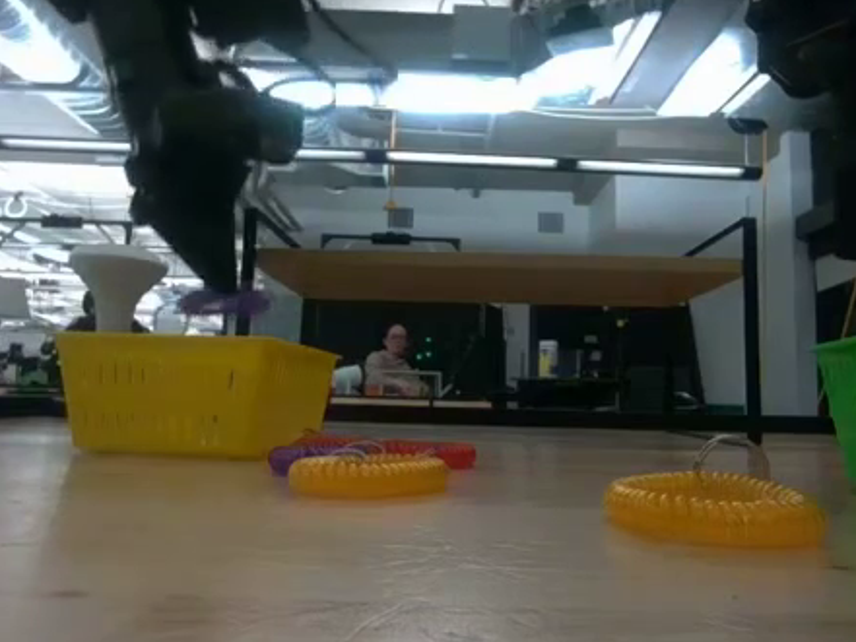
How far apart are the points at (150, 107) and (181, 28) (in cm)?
5.9
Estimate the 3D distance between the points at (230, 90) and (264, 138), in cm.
3.8
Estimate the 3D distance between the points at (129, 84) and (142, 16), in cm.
4.2
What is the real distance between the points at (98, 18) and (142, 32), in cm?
3.1
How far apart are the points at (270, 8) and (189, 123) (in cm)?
13.0
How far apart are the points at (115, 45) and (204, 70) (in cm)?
5.1
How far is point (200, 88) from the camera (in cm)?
33.1
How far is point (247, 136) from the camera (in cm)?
43.0
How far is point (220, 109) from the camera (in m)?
0.33
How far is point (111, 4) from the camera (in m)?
0.38
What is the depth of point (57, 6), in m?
0.40
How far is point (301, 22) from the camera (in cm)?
42.4
